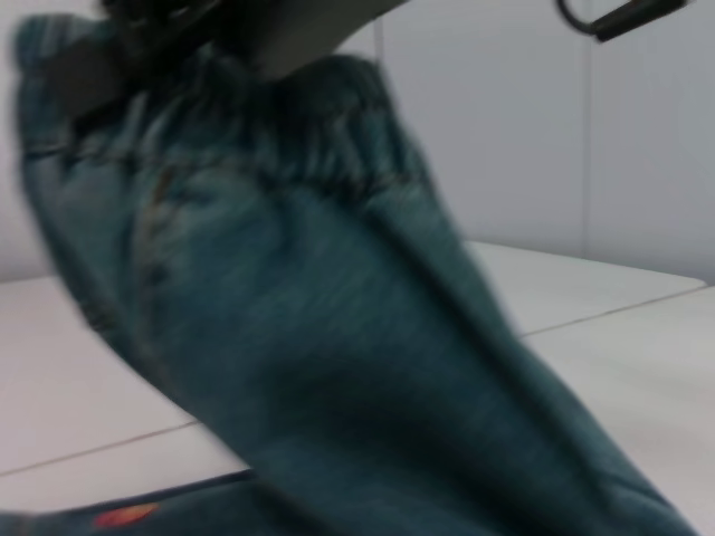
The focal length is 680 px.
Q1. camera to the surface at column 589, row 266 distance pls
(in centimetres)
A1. 82.5 centimetres

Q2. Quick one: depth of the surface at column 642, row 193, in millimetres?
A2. 823 millimetres

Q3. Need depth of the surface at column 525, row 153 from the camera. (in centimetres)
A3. 94.9 centimetres

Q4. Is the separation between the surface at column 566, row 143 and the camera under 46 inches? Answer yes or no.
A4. Yes

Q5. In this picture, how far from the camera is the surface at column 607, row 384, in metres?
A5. 0.462 metres

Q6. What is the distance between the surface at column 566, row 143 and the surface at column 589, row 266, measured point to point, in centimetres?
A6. 17.5 centimetres

